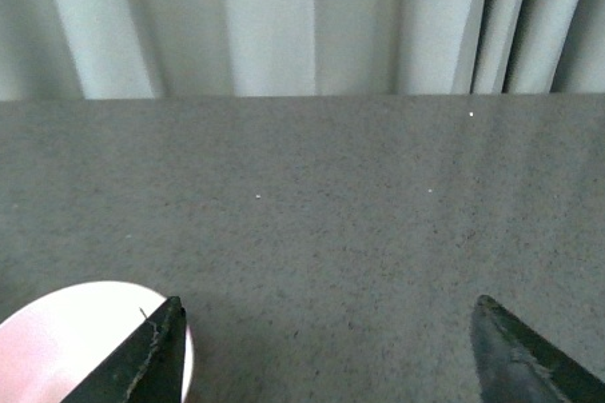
Q1. How far ahead of the fingertips is the plate at (38, 355), measured along the gripper's pointing direction in metres?
A1. 0.138

Q2. How far to the left or right of where the gripper is pointing is the plate at (38, 355) in metres? Use signs: + is right.
A2. -0.149

Q3. For alignment with the plate at (38, 355), how much vertical motion in the tool frame does the gripper need in metres? Positive means down.
A3. 0.163

